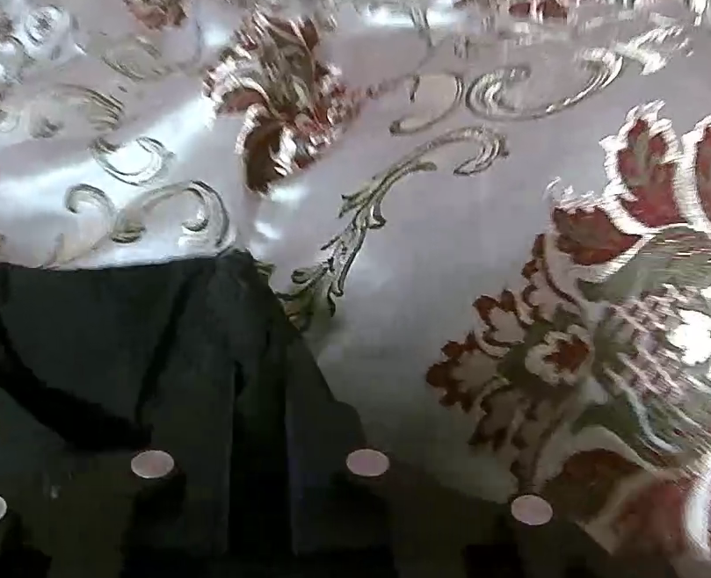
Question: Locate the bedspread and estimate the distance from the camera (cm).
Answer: x=640, y=156, 16.6 centimeters

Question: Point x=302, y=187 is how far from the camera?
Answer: 26.3 centimeters.

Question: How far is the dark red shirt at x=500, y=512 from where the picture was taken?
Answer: Not visible.

